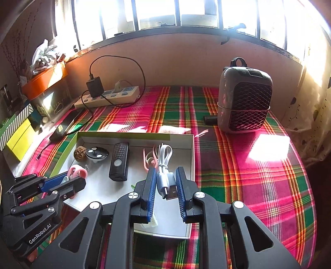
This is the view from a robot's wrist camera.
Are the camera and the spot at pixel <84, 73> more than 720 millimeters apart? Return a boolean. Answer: False
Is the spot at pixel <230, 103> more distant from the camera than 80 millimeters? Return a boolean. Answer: True
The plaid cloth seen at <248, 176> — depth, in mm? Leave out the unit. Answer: 168
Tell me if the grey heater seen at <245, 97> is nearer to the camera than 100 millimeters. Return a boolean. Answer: False
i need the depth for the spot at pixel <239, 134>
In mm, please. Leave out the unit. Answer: 234
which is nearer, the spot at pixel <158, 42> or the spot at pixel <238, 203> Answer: spot at pixel <238, 203>
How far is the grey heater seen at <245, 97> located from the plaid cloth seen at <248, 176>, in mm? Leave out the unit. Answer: 129
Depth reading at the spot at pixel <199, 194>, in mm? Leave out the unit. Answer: 79
